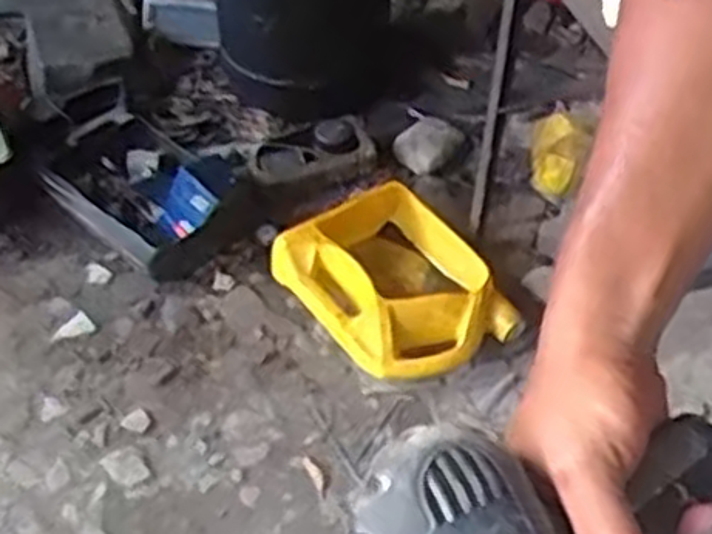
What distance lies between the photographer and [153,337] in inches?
58.70

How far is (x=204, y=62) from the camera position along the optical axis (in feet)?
5.994

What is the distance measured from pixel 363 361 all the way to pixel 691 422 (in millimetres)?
891

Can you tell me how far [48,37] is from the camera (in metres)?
1.893

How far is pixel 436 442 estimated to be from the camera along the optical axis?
421mm

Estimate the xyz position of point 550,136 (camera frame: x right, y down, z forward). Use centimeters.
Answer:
(30.5, -20.4, 163.3)

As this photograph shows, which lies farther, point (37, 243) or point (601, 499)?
point (37, 243)

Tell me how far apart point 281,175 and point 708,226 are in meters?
1.220

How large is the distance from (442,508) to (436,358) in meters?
0.970

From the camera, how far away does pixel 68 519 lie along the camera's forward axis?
52.05 inches

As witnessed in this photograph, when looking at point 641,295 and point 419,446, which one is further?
point 641,295

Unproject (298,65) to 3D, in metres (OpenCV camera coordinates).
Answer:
(-0.091, -0.325, 1.698)

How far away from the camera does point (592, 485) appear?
1.364ft

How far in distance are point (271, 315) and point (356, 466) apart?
0.865 feet

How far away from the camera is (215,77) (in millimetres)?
1808

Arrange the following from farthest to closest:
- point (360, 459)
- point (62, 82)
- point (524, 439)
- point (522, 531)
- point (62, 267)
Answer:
point (62, 82) > point (62, 267) > point (360, 459) > point (524, 439) > point (522, 531)

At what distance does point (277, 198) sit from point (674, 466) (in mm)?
1217

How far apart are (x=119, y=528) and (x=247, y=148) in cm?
62.1

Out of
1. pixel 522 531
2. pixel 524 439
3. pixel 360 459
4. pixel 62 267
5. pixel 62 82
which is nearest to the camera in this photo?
pixel 522 531

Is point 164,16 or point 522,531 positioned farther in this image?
point 164,16

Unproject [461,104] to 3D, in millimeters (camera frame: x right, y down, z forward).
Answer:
(177, -274, 1759)

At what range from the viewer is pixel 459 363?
137.9 cm

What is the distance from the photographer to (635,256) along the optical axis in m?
0.464
